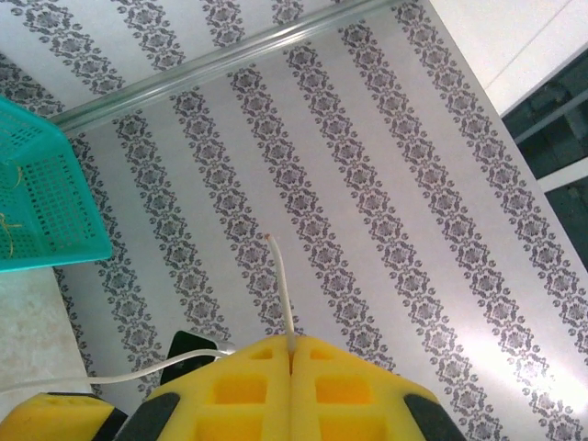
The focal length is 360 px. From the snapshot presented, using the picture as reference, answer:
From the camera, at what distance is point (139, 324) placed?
27.92 inches

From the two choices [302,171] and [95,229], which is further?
[302,171]

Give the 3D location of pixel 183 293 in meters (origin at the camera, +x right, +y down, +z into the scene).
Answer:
(-0.208, 0.139, 0.719)

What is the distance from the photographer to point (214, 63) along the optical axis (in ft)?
2.527

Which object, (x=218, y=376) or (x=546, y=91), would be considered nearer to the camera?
(x=218, y=376)

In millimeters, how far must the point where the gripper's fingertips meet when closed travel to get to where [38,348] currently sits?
598

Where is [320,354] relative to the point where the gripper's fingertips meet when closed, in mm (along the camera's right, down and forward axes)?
(7, -5, -12)

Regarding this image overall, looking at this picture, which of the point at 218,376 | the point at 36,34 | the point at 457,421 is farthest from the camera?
the point at 457,421

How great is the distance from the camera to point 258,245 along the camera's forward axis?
28.82 inches

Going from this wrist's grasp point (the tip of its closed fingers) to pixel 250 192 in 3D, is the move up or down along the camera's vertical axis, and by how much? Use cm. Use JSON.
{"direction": "up", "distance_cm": 9.9}

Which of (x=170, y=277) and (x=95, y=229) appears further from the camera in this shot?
(x=170, y=277)

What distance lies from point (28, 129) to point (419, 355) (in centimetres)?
80.7

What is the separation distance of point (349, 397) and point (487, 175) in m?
0.789

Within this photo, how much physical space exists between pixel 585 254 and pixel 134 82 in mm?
3628

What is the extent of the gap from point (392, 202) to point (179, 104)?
502 mm

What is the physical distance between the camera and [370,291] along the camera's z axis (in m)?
0.713

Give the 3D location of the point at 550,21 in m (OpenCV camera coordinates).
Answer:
(1.260, -0.968, 1.715)

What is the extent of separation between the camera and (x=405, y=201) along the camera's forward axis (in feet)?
2.425

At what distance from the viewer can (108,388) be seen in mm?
685

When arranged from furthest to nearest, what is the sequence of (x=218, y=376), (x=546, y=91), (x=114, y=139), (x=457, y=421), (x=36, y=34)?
1. (x=546, y=91)
2. (x=114, y=139)
3. (x=457, y=421)
4. (x=36, y=34)
5. (x=218, y=376)

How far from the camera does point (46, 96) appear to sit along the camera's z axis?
2.272ft

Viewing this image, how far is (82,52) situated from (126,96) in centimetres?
13.0

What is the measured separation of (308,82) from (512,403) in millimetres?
760

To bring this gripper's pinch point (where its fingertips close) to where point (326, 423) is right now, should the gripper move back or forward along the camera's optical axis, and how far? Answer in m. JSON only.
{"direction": "back", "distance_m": 0.036}

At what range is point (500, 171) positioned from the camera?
2.430 feet

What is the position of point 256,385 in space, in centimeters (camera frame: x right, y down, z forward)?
(-0.6, 3.2, 7.2)

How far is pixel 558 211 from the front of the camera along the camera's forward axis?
120.87 inches
